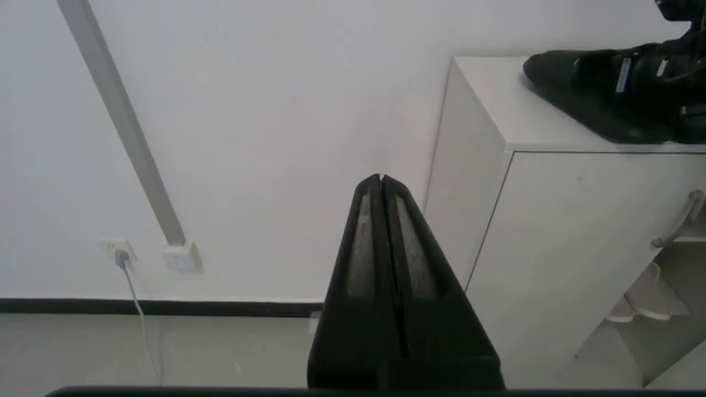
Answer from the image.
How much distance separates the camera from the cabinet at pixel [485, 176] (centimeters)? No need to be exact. Approximately 45 cm.
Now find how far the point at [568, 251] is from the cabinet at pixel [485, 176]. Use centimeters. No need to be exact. Approximately 17 cm.
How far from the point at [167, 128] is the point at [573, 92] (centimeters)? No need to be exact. Approximately 68 cm.
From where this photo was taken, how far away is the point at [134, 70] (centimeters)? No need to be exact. Approximately 63 cm.
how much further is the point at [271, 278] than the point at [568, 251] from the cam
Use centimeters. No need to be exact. Approximately 51 cm.
